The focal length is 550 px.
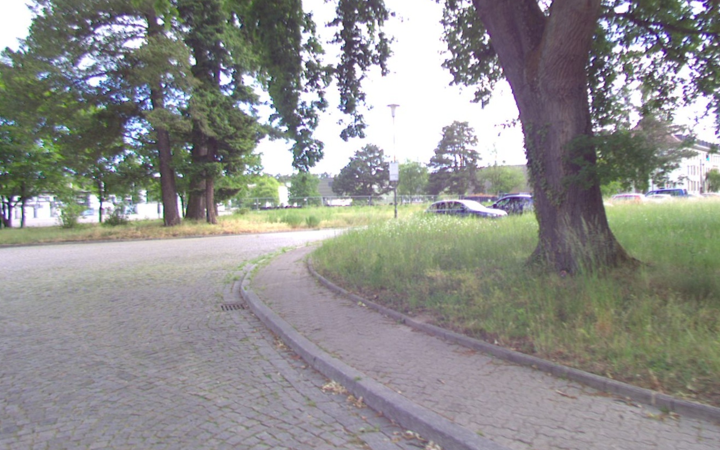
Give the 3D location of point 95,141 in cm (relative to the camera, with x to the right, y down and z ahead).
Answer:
(-1350, -417, 2918)

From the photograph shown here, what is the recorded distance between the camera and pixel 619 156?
7229 mm

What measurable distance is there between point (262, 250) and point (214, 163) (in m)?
11.9

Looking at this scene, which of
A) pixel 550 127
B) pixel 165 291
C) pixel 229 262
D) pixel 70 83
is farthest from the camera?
pixel 70 83

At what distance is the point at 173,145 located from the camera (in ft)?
108

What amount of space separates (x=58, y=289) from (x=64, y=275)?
272cm

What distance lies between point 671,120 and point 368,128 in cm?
634

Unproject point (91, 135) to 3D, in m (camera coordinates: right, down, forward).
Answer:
(-13.52, -4.42, 28.74)

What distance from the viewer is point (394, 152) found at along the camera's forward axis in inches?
894

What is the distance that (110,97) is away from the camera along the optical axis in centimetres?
2749

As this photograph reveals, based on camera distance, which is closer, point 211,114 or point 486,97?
point 486,97

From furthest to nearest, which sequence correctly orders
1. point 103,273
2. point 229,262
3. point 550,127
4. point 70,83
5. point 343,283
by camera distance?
point 70,83 → point 229,262 → point 103,273 → point 343,283 → point 550,127

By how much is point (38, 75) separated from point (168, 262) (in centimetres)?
1251

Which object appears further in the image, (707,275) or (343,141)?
(343,141)

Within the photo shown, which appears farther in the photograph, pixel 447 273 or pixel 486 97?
pixel 486 97

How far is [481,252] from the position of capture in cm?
1138

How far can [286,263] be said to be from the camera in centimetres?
1445

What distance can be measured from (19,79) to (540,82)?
22.9 m

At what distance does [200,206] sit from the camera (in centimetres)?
3254

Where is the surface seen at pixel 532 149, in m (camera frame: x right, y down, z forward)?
(2.63, -1.11, 8.06)

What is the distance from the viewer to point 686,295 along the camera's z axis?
664 centimetres

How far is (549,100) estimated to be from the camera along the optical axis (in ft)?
24.7

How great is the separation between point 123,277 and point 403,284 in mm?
7790
